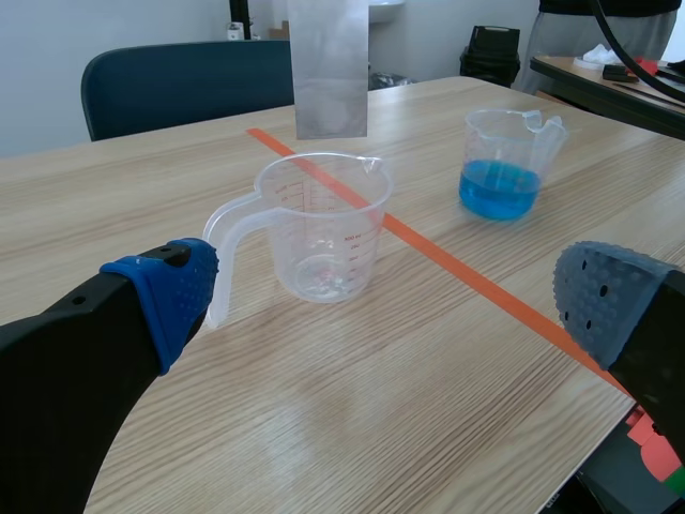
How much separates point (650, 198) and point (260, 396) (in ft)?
1.60

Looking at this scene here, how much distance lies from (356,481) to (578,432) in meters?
0.13

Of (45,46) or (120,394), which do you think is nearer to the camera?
(120,394)

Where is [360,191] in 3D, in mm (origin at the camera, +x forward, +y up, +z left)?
(322, 56, -11)

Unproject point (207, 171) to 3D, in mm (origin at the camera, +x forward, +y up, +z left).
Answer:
(485, 107, 161)

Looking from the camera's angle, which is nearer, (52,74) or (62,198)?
(62,198)

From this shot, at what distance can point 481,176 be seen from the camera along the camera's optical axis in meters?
0.40

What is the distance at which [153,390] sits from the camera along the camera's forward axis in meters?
0.25

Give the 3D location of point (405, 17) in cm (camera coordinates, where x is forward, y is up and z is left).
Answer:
(252.9, 149.7, -35.6)

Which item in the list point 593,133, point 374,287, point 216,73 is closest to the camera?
point 374,287

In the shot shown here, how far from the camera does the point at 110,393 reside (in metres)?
0.07

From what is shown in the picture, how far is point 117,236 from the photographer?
14.88 inches

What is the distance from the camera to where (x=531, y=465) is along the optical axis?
8.82 inches

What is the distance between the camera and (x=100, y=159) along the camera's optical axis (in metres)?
0.50

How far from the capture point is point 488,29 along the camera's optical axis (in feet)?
7.17

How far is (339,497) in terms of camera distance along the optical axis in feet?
0.68

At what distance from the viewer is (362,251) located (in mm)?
284

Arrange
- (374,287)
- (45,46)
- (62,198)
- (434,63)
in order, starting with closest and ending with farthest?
(374,287) → (62,198) → (45,46) → (434,63)

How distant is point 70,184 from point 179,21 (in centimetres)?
178.1

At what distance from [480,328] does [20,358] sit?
28.7cm

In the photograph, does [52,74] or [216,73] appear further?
[52,74]

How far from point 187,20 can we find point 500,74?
62.79 inches

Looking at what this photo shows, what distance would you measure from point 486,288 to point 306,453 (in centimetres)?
19.3
